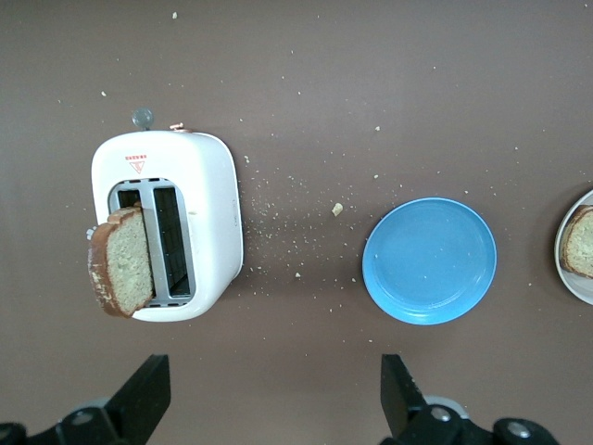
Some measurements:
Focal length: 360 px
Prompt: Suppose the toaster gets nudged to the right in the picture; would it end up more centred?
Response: yes

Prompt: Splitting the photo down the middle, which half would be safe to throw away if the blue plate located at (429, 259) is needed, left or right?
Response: left

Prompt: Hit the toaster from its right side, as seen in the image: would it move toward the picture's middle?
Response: no

